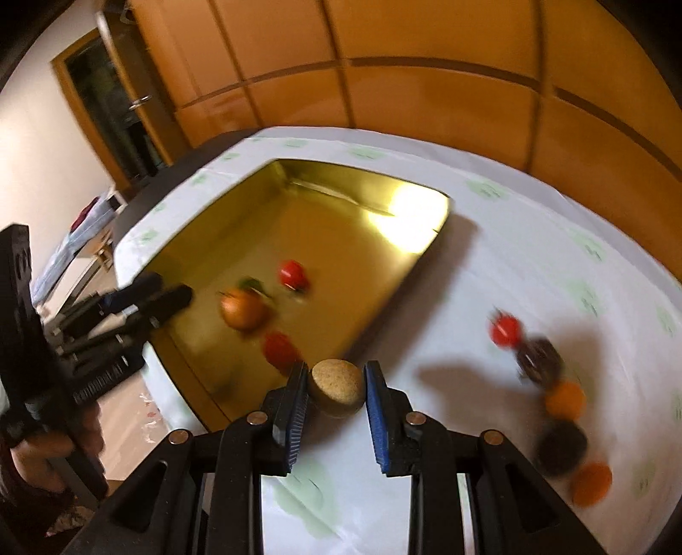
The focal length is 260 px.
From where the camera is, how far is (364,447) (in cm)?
17.0

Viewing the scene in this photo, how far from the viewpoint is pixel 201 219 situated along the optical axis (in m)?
0.310

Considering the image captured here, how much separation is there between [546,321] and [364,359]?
7.11 inches

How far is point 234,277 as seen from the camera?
0.291m

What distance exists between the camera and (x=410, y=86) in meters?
0.344

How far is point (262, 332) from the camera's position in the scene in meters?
0.241

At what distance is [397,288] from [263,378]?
137 mm

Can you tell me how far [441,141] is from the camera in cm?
39.9

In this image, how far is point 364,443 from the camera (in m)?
0.171

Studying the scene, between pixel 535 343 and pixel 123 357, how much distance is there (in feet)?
0.888

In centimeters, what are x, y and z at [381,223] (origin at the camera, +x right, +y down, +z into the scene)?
(5.1, -8.5, 29.0)

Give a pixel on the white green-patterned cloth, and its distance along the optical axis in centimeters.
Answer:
(533,273), 21.8 centimeters

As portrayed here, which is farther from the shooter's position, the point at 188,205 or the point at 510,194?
the point at 188,205

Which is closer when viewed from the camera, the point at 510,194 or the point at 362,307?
the point at 362,307

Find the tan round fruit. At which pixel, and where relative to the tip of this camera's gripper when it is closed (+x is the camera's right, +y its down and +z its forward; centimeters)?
(337, 387), offset (-0.1, 0.0, -2.6)

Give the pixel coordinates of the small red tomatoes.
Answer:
(505,329)

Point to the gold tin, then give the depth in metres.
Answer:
[341,306], 0.241 metres

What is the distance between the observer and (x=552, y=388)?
0.469 feet

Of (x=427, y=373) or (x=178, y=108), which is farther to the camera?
(x=178, y=108)

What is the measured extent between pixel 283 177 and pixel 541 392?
42.4 cm

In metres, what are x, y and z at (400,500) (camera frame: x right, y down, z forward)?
(0.046, 0.145, 0.142)
